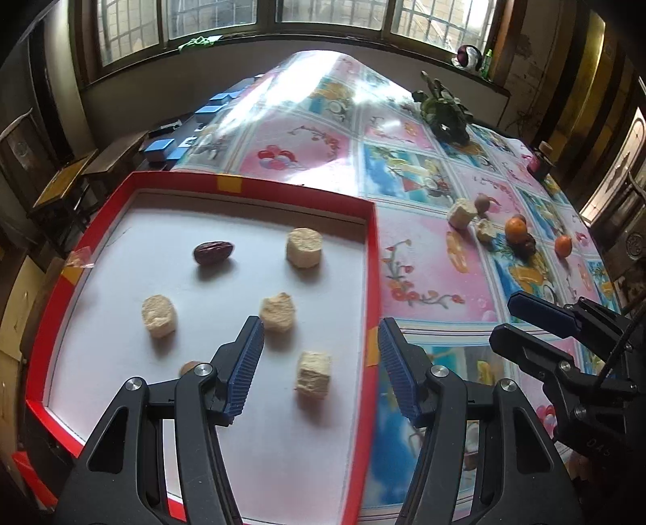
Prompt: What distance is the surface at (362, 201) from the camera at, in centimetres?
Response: From the viewpoint of this photo, the surface at (362, 201) is 21.3 centimetres away.

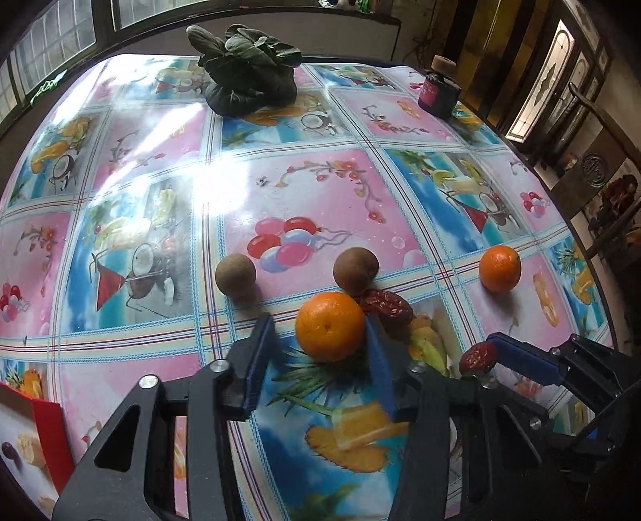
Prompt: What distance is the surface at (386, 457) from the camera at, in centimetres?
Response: From the viewpoint of this photo, the surface at (386, 457) is 9.8 centimetres away.

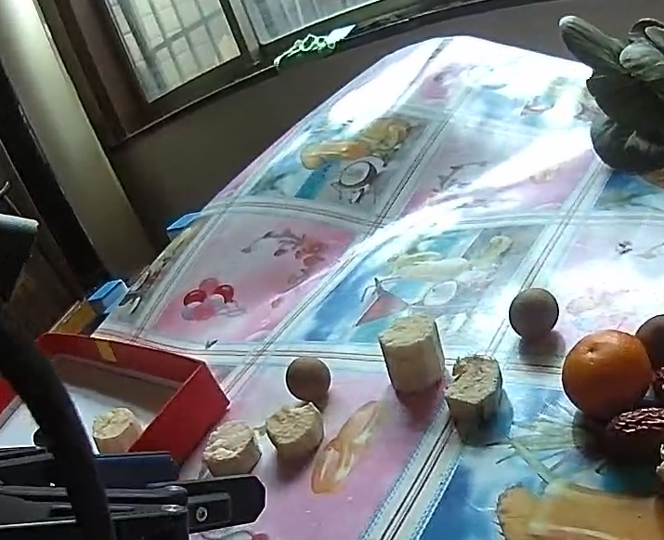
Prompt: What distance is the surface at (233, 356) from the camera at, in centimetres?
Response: From the viewpoint of this photo, the surface at (233, 356) is 36.2 centimetres away.

